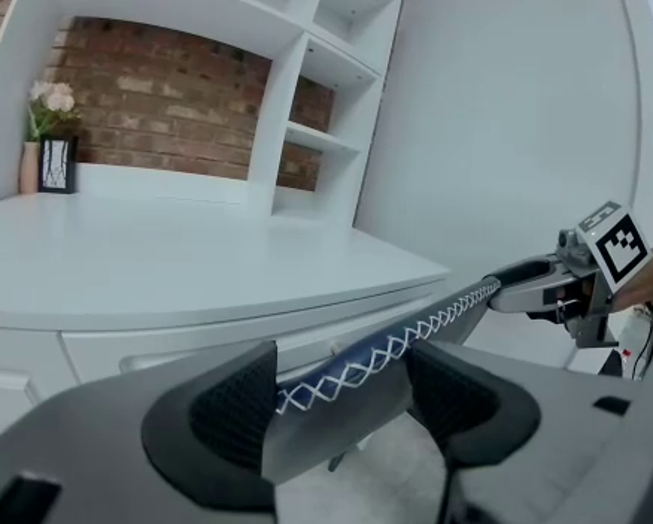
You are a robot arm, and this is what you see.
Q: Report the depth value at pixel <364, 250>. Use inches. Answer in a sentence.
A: Pixel <364, 250> is at a depth of 19.4 in.
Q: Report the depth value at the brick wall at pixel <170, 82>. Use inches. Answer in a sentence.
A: The brick wall at pixel <170, 82> is at a depth of 19.3 in.
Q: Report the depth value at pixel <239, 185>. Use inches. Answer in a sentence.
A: Pixel <239, 185> is at a depth of 27.1 in.
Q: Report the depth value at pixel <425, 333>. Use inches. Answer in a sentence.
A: Pixel <425, 333> is at a depth of 4.1 in.
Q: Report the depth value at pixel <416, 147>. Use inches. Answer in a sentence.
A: Pixel <416, 147> is at a depth of 32.2 in.
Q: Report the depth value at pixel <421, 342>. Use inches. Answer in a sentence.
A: Pixel <421, 342> is at a depth of 3.6 in.
